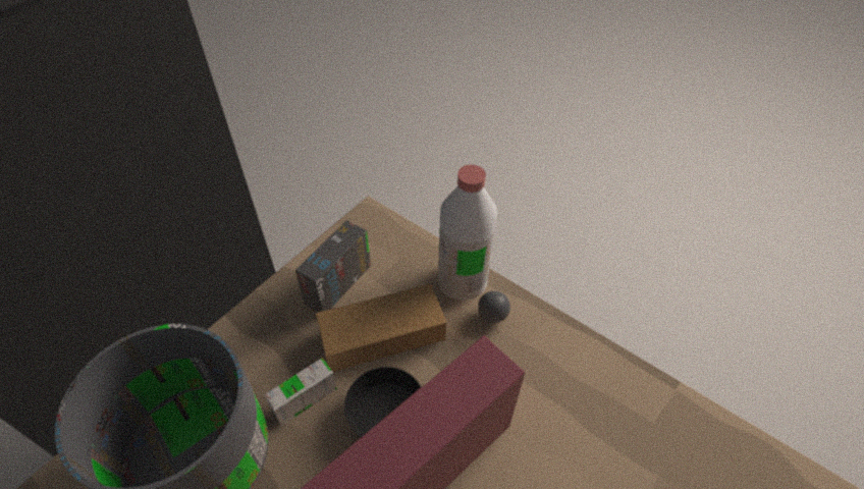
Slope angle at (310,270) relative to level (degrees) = 1
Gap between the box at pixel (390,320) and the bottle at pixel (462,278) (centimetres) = 2.2
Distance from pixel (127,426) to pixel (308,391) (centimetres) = 18.9
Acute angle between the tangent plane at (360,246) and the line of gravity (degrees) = 1
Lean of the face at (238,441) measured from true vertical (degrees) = 1
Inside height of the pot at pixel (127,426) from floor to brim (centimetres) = 12.4
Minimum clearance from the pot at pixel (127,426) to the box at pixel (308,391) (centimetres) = 0.8
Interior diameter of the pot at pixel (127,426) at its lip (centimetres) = 14.9
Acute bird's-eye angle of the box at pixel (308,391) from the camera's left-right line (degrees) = 38
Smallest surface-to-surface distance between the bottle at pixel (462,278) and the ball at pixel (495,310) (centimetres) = 1.4
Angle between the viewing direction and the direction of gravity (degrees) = 40
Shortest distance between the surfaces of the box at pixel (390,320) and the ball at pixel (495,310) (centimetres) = 4.7
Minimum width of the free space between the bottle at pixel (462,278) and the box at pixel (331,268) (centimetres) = 9.0
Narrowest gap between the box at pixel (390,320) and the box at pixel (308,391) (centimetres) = 0.4
